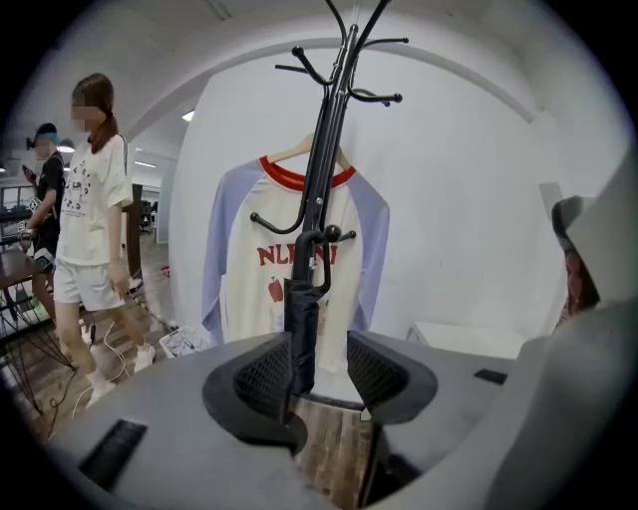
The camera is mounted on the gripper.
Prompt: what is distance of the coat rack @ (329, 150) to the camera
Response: That's 0.266 m.

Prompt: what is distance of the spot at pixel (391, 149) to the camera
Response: That's 0.500 m.

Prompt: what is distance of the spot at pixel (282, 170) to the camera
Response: That's 0.322 m.

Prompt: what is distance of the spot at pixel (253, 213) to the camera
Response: That's 0.321 m.

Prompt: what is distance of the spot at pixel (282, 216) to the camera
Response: That's 0.332 m.

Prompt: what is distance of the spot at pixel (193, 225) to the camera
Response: That's 0.752 m.

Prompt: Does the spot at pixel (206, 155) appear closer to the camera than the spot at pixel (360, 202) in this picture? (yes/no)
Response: no

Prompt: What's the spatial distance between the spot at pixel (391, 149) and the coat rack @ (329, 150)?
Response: It comes to 0.416 m.

